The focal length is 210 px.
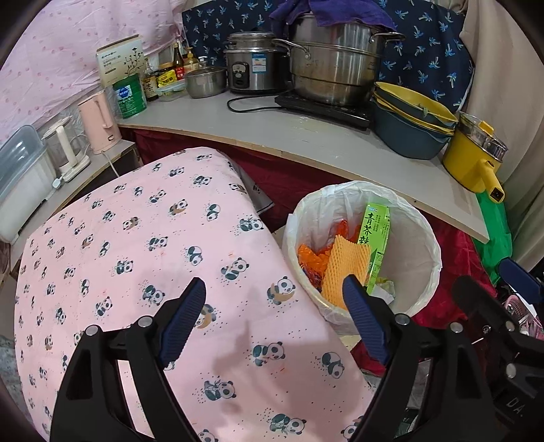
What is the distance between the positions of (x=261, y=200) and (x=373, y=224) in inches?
15.47

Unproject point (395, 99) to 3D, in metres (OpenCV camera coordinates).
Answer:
(0.267, -0.263, 0.341)

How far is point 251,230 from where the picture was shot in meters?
0.304

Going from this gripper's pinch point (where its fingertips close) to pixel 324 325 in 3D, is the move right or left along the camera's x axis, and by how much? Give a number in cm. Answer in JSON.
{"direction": "right", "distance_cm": 6.0}

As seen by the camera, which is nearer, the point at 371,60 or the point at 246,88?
the point at 371,60

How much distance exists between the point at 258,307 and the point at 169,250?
160 mm

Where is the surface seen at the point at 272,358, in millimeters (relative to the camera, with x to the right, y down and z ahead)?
(0, 150, 191)

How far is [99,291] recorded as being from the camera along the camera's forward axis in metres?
0.230

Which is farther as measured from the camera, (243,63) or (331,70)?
(243,63)

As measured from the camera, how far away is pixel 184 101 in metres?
0.708

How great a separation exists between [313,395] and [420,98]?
71.5 cm

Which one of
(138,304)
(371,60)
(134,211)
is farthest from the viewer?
(371,60)

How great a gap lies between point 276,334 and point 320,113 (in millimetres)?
532

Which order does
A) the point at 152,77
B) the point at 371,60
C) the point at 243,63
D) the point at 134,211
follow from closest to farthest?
the point at 134,211 < the point at 371,60 < the point at 243,63 < the point at 152,77

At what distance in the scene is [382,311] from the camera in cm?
7.7

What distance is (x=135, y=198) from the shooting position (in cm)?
36.6

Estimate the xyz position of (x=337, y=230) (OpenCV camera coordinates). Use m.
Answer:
(0.126, 0.019, 0.397)

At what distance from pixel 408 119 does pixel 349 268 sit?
13.22 inches

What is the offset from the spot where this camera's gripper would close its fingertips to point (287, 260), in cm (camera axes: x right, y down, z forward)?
(2.0, 1.7, 13.7)

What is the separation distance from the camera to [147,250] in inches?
11.25

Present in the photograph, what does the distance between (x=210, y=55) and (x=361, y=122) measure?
0.999m

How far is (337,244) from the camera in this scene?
32.0 centimetres

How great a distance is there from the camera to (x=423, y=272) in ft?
0.881

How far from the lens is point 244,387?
168mm

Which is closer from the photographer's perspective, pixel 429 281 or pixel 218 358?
pixel 218 358

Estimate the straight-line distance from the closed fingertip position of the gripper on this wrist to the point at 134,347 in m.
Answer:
0.093

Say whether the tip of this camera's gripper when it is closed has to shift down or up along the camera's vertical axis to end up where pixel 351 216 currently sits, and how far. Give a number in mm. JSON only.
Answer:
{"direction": "up", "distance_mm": 44}
